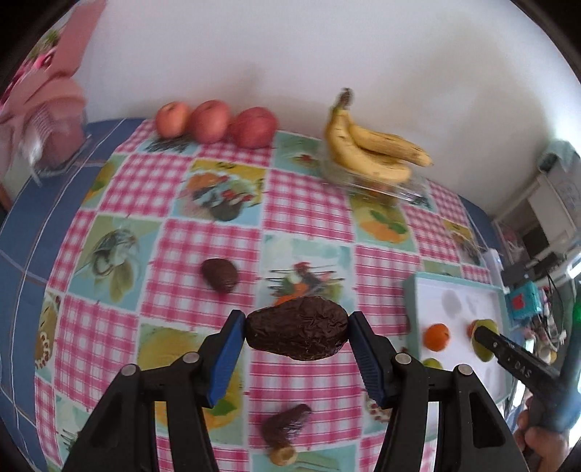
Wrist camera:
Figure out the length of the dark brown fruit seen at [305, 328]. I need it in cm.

About 5.3 cm.

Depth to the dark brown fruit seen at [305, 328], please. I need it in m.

0.106 m, roughly.

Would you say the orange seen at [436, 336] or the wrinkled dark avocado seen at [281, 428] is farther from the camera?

The farther one is the orange.

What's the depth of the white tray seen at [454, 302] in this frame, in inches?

Approximately 11.9 in.

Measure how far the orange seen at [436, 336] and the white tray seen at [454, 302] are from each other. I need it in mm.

~115 mm

